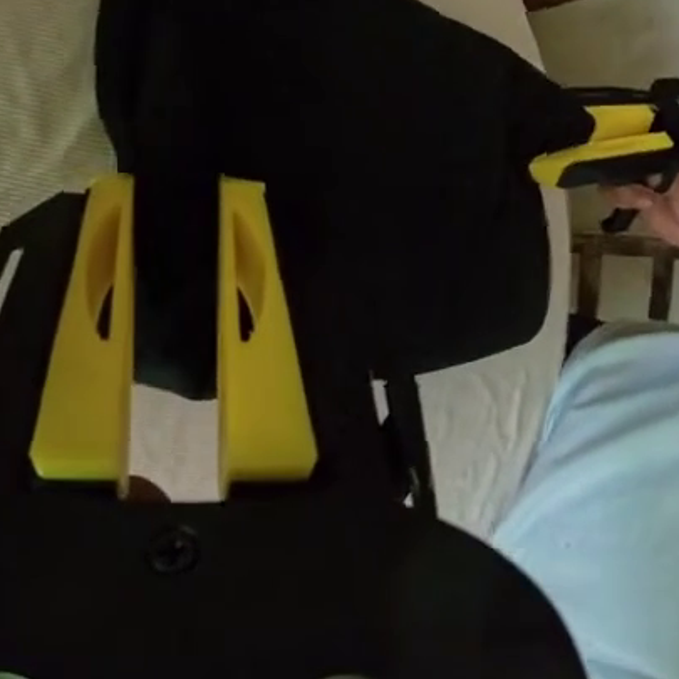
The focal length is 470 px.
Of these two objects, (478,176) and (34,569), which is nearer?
(34,569)

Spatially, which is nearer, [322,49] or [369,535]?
[369,535]

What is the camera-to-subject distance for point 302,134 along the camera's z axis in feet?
0.697

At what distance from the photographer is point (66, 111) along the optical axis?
0.142 m

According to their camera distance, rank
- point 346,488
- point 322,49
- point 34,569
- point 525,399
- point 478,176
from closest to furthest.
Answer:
1. point 34,569
2. point 346,488
3. point 322,49
4. point 478,176
5. point 525,399

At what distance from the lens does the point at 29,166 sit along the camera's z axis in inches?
5.52

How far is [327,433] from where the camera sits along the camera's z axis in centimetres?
7.8

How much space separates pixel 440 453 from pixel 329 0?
1.040 ft

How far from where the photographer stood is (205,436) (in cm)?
24.1

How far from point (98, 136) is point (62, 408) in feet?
0.448

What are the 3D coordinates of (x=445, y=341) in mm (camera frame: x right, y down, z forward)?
(68, 3, 314)

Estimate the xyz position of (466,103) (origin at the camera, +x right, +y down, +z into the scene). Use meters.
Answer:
(0.090, -0.141, 0.278)

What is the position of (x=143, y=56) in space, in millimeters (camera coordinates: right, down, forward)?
(-71, -107, 145)

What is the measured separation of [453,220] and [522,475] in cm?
33.9

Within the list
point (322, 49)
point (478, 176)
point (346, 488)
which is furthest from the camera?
point (478, 176)

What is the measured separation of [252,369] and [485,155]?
0.272m

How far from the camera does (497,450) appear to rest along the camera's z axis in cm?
44.7

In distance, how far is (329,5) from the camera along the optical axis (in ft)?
0.653

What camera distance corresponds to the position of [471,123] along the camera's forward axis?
28.4cm

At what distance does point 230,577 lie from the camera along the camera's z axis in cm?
5.4

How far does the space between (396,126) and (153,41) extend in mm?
150

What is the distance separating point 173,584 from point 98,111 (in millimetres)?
170
